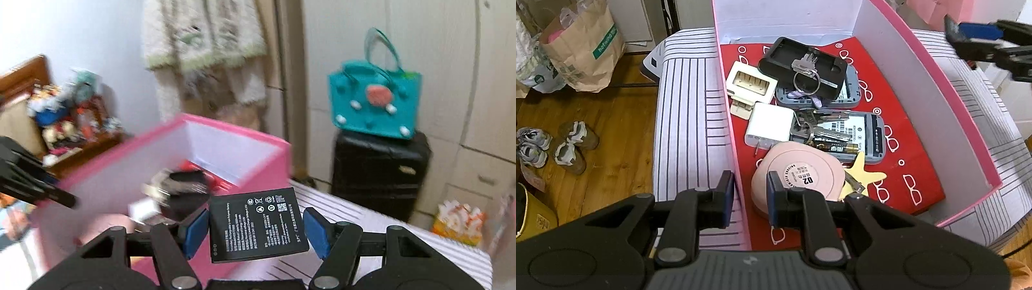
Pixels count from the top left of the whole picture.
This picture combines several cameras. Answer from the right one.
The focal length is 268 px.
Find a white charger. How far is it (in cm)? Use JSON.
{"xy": [768, 126], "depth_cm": 25.7}
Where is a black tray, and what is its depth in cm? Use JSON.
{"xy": [781, 55], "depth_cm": 28.6}
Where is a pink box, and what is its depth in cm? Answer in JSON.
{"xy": [939, 80], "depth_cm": 20.8}
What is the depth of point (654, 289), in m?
0.046
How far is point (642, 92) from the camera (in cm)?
118.9
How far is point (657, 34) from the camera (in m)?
1.269
